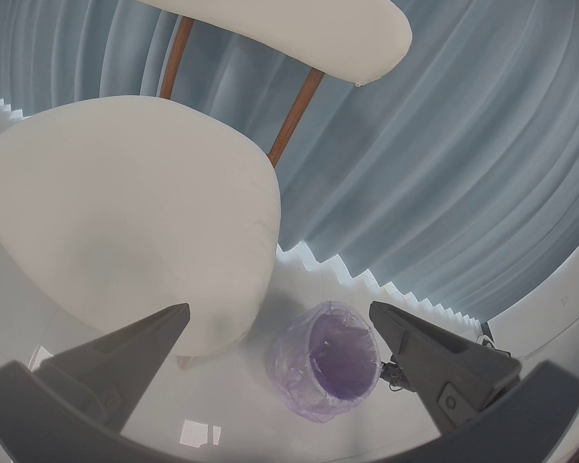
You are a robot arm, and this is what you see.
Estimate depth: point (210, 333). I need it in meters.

It's 0.125 meters away.

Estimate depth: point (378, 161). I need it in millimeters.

The depth is 551 millimeters.

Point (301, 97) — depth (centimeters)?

Roughly 32.2 centimeters.

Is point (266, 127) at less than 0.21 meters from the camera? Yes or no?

No.

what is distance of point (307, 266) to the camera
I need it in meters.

I'd say 0.830 meters.

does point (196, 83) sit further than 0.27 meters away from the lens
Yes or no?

Yes.

